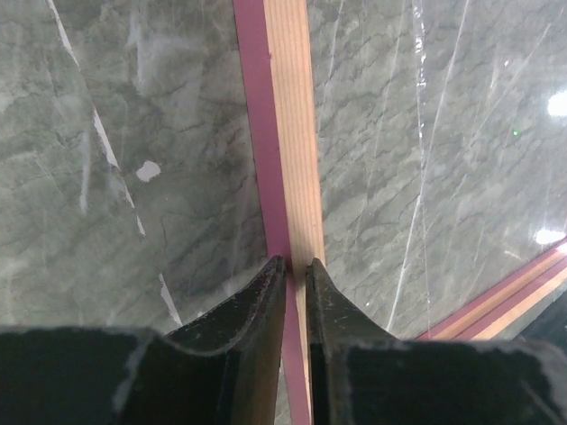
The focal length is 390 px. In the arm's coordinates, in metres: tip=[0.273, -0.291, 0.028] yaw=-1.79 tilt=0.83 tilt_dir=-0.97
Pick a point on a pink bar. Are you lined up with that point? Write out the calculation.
Pink bar: at (249, 58)
Where the gripper would land if it went straight down: (270, 249)
Error right in the picture ≈ -0.012 m
Error up in the picture ≈ 0.073 m
Picture right, in the arm's axes = (cos(yaw), sin(yaw)) = (cos(-1.79), sin(-1.79)) = (-0.217, -0.976)
Picture up, in the arm's axes = (-sin(yaw), cos(yaw)) = (0.976, -0.217)
Move = error right × picture right + error up × picture up = -0.012 × (-0.217, -0.976) + 0.073 × (0.976, -0.217) = (0.074, -0.004) m
Goal = tip + move = (0.273, -0.291) + (0.074, -0.004) = (0.347, -0.295) m
Distance to move = √(0.074² + (-0.004)²) = 0.074 m
Lined up (within 0.02 m)? 0.074 ≥ 0.02, so no
